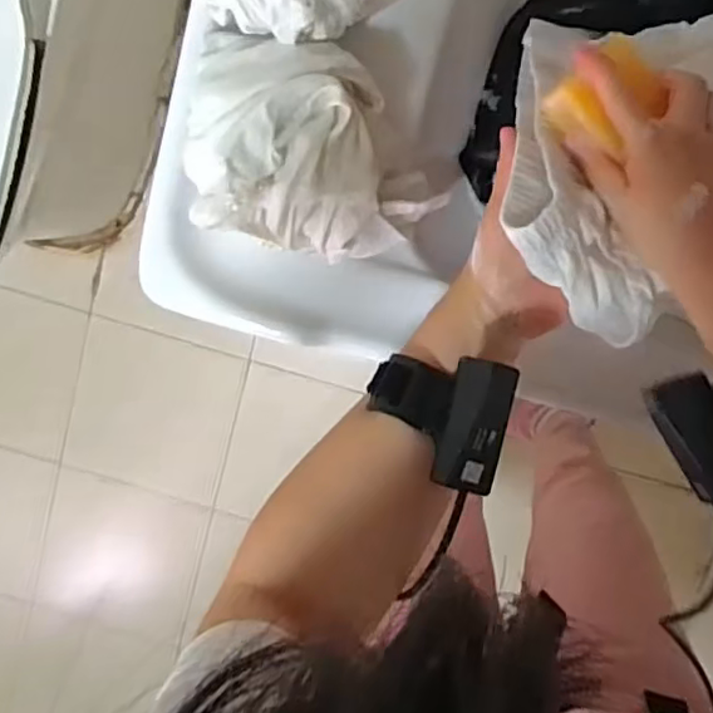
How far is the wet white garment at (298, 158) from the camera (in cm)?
47.4
